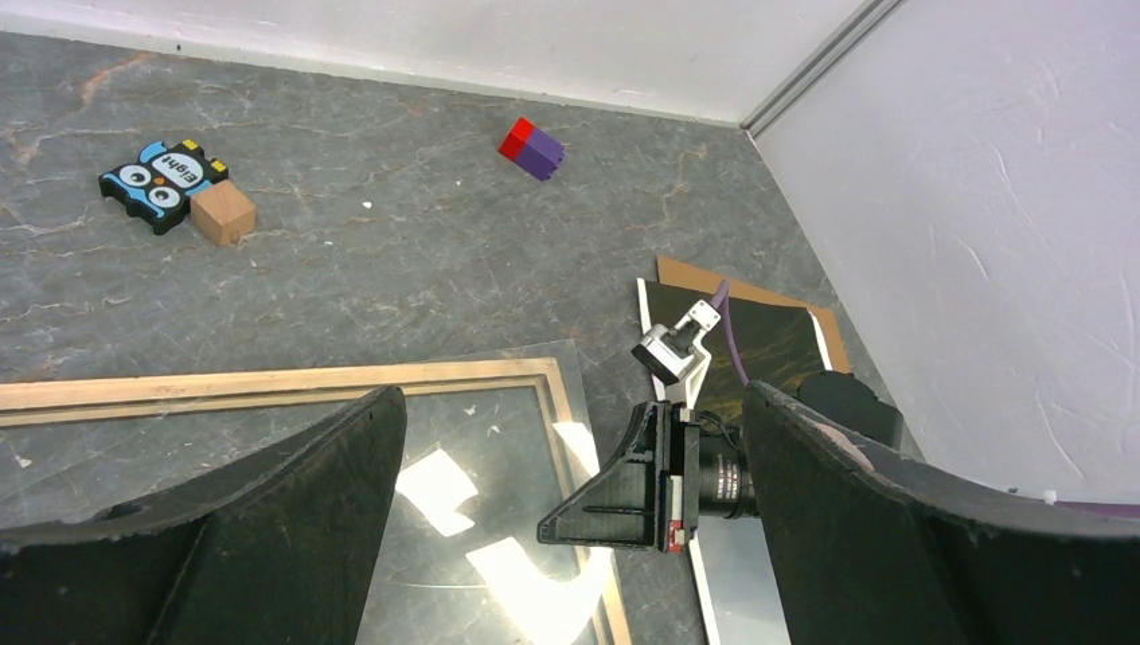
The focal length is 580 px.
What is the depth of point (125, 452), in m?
0.345
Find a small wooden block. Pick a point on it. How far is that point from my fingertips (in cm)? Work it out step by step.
Where the fingertips would meet: at (571, 397), depth ≈ 14.9 cm
Small wooden block: at (223, 211), depth ≈ 41.0 cm
Forward = object depth - fingertip depth = 41.0 - 14.9 = 26.1 cm
Right of the fingertips ≈ -25.1 cm
Down from the fingertips ≈ -9.9 cm
Straight-line distance = sqrt(forward^2 + right^2 + down^2) = sqrt(26.1^2 + (-25.1)^2 + (-9.9)^2) = 37.5 cm
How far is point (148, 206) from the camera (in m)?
0.396
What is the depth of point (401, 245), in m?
0.505
